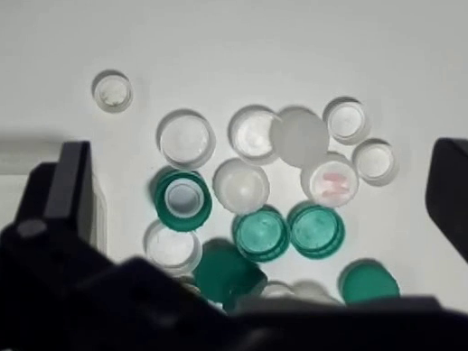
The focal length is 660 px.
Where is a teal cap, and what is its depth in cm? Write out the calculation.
Position in the image: (313, 219)
Opposite edges: (289, 230), (344, 230)
Apparent size = 344 − 289 = 55 px
Physical size ≈ 3.9 cm
Distance from the camera = focal length × physical size ÷ apparent size = 660 × 3.9 ÷ 55 = 46.8 cm
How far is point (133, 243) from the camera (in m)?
0.471
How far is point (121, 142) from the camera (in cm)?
46.0
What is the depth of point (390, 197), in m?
0.475
